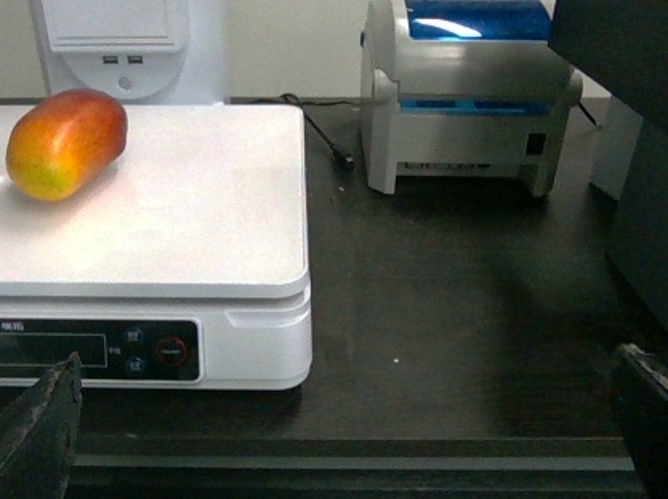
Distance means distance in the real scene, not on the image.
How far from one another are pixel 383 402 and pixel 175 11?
0.40 m

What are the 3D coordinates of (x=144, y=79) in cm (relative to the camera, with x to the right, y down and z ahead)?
(-19.0, -17.2, 62.9)

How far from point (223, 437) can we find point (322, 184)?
33.8 centimetres

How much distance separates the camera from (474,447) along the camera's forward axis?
38.1 centimetres

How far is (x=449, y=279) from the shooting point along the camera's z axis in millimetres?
515

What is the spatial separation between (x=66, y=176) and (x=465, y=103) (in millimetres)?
364

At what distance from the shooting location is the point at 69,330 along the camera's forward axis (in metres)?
0.34

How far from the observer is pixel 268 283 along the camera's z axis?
0.35 metres

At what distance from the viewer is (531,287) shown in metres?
0.51

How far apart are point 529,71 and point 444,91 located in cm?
7.3

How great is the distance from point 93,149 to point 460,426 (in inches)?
11.19

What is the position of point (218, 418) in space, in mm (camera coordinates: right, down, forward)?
(-67, 98, 371)

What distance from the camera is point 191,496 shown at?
1.233ft

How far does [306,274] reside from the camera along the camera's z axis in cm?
36.4

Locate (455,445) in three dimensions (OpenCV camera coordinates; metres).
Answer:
(0.069, 0.113, 0.379)

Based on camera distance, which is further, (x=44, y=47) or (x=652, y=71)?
(x=44, y=47)

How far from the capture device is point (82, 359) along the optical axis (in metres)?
0.35

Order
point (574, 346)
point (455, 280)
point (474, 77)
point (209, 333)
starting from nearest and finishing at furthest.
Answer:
point (209, 333), point (574, 346), point (455, 280), point (474, 77)

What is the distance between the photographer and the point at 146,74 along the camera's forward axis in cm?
62.6

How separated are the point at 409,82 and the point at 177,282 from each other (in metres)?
0.32

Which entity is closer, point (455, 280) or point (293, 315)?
point (293, 315)

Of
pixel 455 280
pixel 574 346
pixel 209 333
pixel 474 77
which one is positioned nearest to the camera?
pixel 209 333

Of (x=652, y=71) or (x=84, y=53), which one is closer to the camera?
(x=652, y=71)
